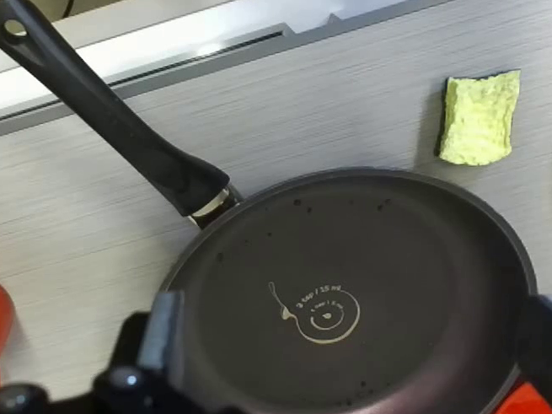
Which direction, right or left, would you tug the yellow-green sponge to get it nearer the middle of the image?
[1] right [2] left
2
A vertical line starts at the photo's centre and slides sideways. To cross the yellow-green sponge before reaching a side edge, which way should it slide, left or right?
[1] left [2] right
2
